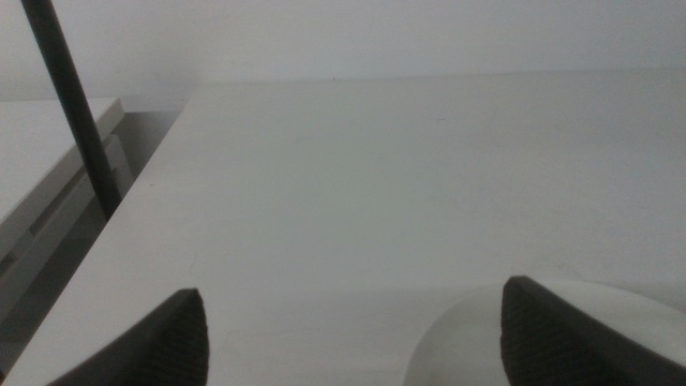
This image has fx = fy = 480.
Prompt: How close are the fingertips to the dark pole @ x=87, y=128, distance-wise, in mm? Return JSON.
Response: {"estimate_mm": 370}

